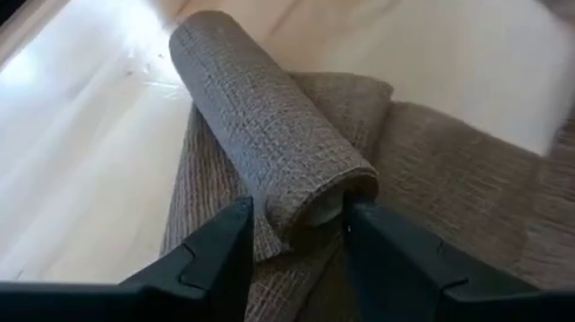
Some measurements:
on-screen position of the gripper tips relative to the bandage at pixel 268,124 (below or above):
below
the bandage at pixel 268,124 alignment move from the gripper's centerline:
0.007 m to the left, 0.021 m up
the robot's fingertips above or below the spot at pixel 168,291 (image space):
above
